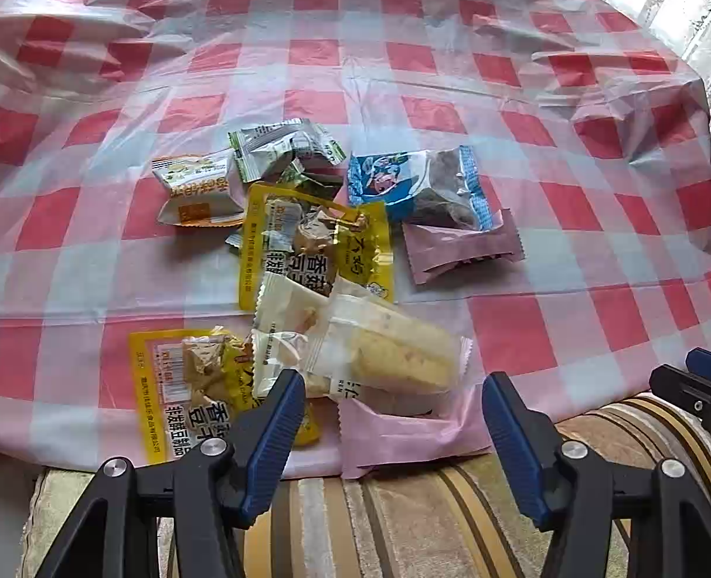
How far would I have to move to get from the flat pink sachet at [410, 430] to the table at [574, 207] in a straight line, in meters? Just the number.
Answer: 0.255
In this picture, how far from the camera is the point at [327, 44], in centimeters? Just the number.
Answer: 34.2
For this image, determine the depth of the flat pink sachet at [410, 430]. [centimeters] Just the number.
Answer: 15.5
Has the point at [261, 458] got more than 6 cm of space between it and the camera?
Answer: Yes.
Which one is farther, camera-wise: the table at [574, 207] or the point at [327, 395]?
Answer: table at [574, 207]
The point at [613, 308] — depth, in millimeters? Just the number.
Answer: 232
